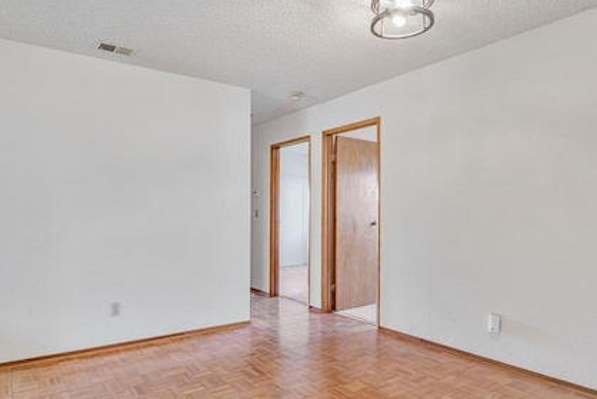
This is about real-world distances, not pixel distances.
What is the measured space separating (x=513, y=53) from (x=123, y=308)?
3.62 meters

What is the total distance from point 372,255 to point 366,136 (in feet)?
4.97

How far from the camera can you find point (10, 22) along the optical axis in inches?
98.7

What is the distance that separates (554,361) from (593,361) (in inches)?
8.5

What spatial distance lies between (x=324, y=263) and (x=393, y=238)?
1023 millimetres

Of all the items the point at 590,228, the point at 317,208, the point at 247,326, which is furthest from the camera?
the point at 317,208

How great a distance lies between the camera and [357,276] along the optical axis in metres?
4.71

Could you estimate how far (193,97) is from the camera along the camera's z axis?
364cm

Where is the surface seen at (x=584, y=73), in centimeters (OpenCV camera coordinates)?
(180, -79, 261)

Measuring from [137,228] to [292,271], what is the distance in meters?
4.80

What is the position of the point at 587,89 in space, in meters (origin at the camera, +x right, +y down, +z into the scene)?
(1.81, -0.69, 2.60)

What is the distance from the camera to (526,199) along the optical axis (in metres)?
2.85

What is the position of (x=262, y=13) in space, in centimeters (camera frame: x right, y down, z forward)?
(-24, -118, 251)

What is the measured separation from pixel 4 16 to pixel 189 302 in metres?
2.58

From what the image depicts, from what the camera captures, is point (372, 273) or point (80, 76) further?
point (372, 273)

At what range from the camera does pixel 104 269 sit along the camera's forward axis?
3072mm

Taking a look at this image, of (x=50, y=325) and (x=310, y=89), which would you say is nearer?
(x=50, y=325)

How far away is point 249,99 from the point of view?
4.04 m

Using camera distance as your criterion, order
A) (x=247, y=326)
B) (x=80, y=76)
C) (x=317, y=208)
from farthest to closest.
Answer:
(x=317, y=208) → (x=247, y=326) → (x=80, y=76)

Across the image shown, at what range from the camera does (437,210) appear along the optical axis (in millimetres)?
3372

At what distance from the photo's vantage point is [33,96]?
2842 millimetres

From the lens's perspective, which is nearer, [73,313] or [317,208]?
[73,313]

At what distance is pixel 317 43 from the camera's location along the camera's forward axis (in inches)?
117
